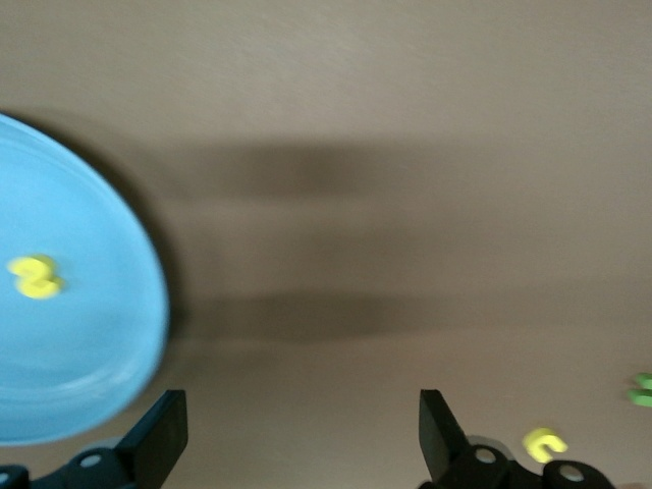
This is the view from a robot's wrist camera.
What's the horizontal offset of the blue plate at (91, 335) from the tool tip in this view? Report lengths in meters.
left: 0.132 meters
Forward gap along the approach axis between gripper tips and the blue plate? Report lengths in meters.
around 0.071 meters
